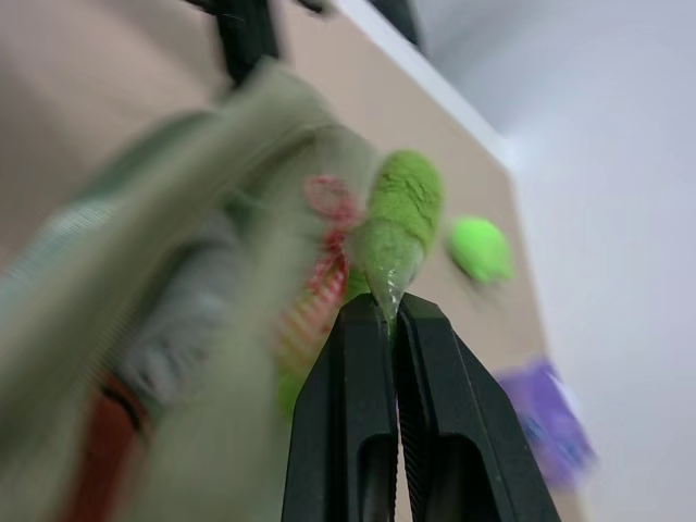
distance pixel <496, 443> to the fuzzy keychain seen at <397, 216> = 2.2 inches
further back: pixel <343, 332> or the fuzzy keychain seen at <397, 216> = the fuzzy keychain seen at <397, 216>
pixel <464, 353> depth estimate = 3.0 inches
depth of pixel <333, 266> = 4.8 inches
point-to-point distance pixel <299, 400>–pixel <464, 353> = 1.2 inches
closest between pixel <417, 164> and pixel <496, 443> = pixel <496, 443>
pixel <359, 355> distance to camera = 2.8 inches
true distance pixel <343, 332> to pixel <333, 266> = 1.8 inches
